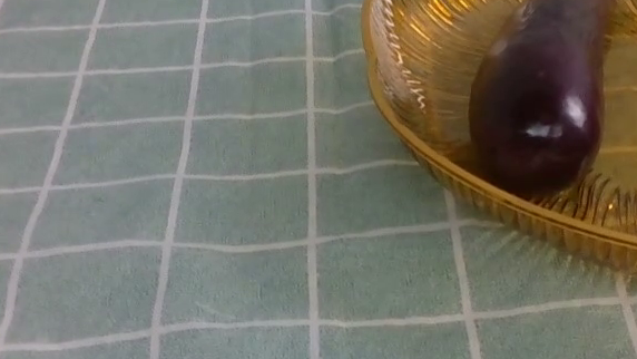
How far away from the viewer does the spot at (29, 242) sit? 13.6 inches
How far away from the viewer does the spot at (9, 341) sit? 12.2 inches
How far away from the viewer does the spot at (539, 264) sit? 12.5 inches
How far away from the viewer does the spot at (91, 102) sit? 16.3 inches
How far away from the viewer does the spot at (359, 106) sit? 15.7 inches
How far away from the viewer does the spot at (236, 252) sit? 13.2 inches
